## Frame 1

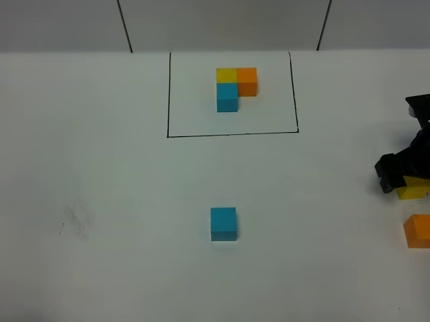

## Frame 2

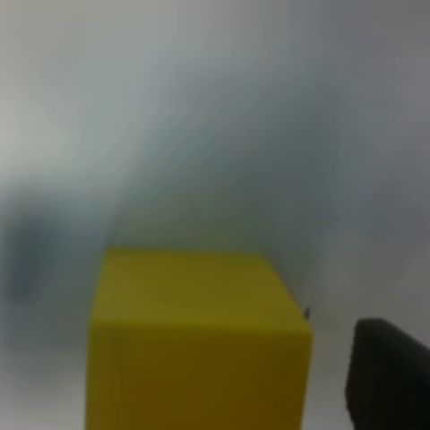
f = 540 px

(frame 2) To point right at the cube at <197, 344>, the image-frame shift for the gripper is up.
